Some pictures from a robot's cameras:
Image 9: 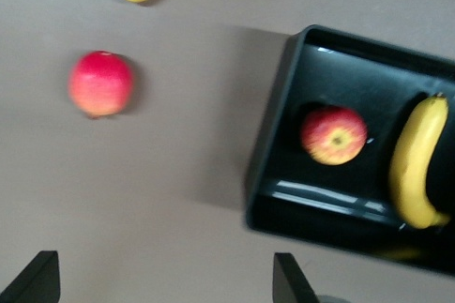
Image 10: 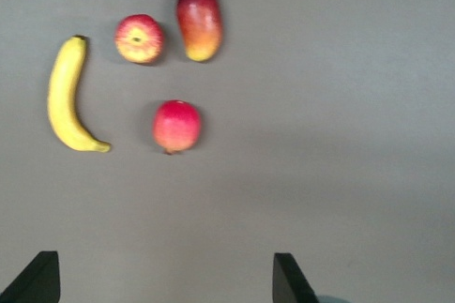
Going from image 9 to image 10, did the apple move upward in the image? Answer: Yes.
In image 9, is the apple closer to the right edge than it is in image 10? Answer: Yes.
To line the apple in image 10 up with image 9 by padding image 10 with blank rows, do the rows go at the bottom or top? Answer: Top.
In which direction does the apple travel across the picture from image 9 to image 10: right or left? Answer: Left.
